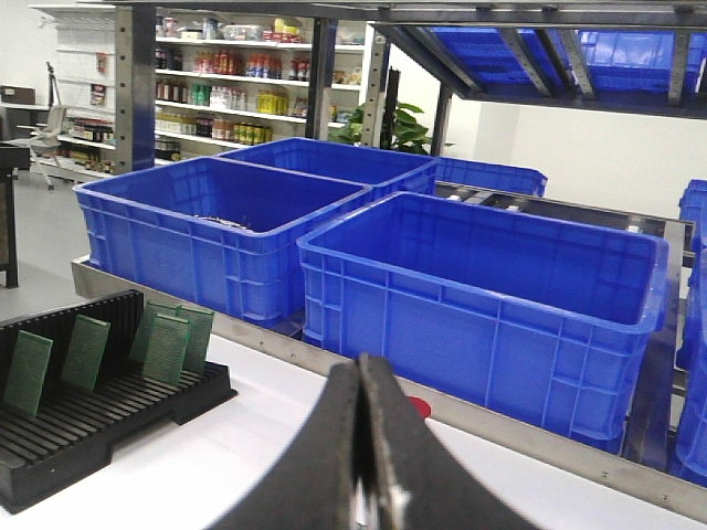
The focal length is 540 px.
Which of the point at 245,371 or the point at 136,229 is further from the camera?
the point at 136,229

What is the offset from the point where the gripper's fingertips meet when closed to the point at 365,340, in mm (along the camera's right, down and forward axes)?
(17, 83, 593)

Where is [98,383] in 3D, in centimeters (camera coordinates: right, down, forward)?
(-28.0, 14.6, 61.1)

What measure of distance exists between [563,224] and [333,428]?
81.8 cm

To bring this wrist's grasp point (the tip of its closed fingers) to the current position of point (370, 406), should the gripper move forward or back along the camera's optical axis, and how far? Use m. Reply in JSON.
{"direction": "back", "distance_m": 0.025}

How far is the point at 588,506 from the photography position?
0.54 metres

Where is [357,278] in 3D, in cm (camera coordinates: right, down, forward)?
(0.9, 3.3, 68.0)

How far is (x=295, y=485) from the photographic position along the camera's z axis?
0.07 metres

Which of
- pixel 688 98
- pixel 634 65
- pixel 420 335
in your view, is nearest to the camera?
pixel 420 335

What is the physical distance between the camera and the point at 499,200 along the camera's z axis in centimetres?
153.6

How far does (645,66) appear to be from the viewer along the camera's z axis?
1794 millimetres

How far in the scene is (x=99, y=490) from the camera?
1.623 ft

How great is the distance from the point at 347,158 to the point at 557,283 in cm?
68.7

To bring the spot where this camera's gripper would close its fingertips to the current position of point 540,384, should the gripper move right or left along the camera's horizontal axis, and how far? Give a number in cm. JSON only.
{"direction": "right", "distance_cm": 20.5}

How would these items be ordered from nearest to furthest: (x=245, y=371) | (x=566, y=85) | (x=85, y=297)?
(x=245, y=371) → (x=85, y=297) → (x=566, y=85)

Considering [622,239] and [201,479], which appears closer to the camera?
[201,479]

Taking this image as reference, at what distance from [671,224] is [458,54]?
3.515 feet

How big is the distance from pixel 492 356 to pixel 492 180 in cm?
167.1

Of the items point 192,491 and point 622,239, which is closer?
point 192,491

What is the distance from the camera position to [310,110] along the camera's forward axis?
1617mm

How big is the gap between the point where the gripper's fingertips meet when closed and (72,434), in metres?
0.50

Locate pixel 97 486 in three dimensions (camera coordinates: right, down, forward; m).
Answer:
(-0.230, 0.213, 0.500)

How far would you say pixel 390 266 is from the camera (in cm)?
65.6

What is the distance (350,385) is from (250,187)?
108.6cm

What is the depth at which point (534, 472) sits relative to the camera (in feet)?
1.92

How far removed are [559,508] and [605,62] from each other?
1.67 metres

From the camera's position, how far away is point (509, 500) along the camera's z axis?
537 mm
